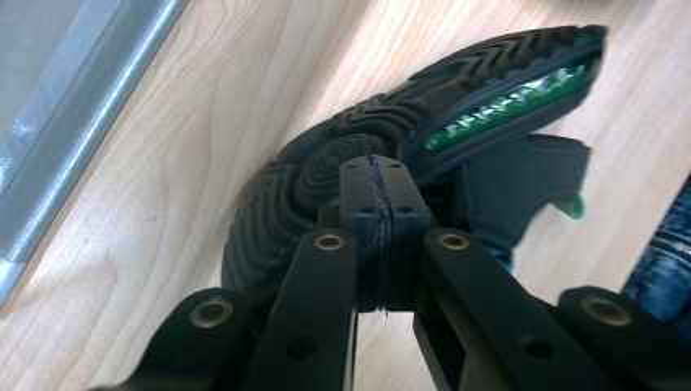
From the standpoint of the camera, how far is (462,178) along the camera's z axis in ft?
0.48

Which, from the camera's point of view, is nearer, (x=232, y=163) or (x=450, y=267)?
(x=450, y=267)

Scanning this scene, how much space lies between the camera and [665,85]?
0.21m

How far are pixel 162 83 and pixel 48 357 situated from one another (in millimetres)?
155

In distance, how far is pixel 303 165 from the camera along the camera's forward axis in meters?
0.16

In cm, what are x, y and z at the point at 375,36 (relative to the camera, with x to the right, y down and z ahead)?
(1.8, -8.7, 19.4)

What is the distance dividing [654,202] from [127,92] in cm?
30.4

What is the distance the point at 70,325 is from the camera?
183mm

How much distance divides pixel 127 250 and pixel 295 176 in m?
0.10

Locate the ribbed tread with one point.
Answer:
(326,163)

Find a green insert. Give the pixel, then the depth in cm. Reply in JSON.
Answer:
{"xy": [510, 105], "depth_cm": 13.6}

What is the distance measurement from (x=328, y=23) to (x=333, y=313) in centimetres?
17.5

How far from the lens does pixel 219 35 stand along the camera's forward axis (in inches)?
7.40

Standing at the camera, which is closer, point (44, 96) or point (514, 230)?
point (514, 230)

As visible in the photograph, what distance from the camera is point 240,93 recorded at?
0.19m

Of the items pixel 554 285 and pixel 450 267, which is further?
pixel 554 285

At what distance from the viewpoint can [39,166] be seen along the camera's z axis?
180 millimetres

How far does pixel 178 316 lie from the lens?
0.196ft

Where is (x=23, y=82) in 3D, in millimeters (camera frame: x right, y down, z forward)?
(-165, -58, 181)
